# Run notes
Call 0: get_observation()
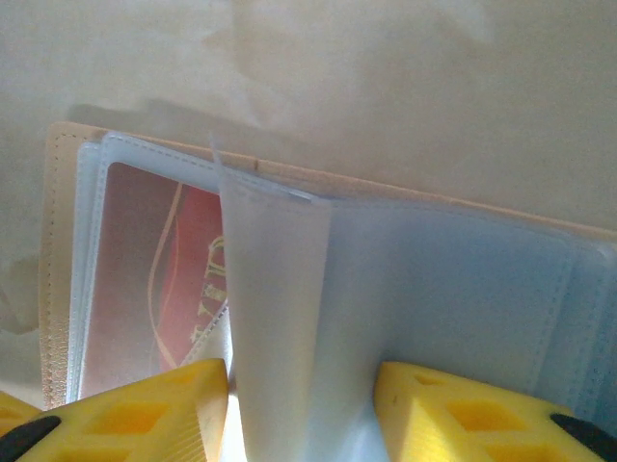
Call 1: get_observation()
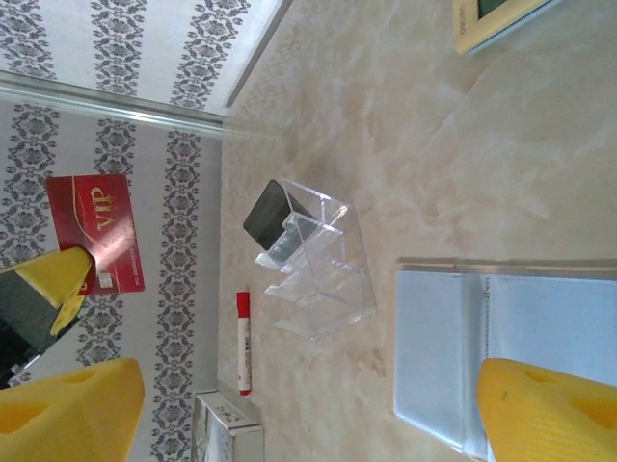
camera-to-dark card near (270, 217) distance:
0.342 m
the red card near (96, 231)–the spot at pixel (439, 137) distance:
0.238 m
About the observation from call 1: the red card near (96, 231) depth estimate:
0.259 m
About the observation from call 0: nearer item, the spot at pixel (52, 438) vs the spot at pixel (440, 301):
The spot at pixel (52, 438)
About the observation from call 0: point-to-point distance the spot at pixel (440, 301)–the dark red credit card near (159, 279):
0.069 m
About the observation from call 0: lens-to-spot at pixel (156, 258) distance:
0.098 m
